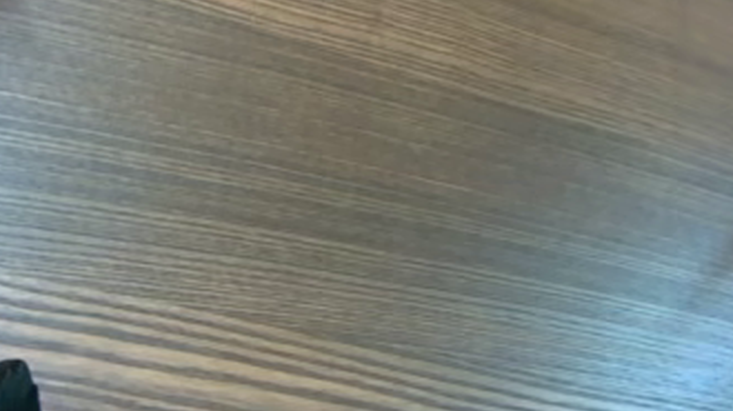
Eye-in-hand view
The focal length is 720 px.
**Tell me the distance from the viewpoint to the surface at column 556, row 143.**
Looks like 0.338 m.

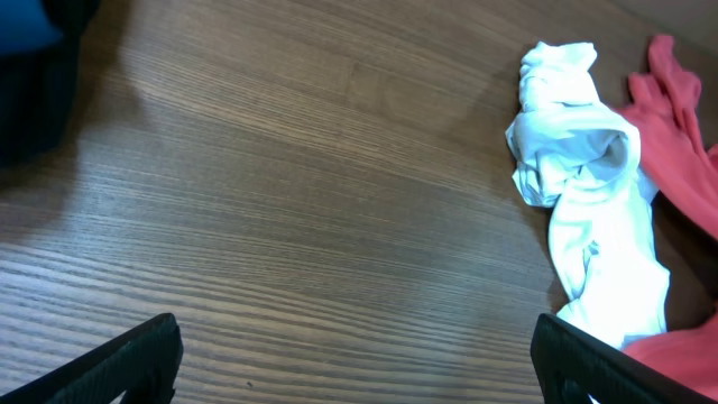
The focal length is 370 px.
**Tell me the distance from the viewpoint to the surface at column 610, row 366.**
Looks like 0.067 m.

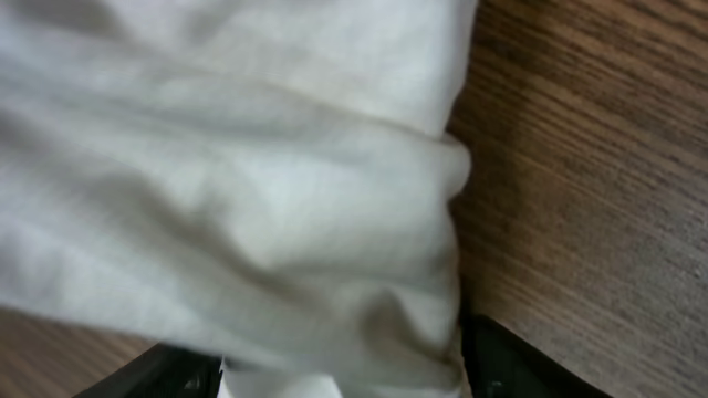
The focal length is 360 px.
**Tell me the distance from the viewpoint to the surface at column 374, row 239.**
Looks like 0.073 m.

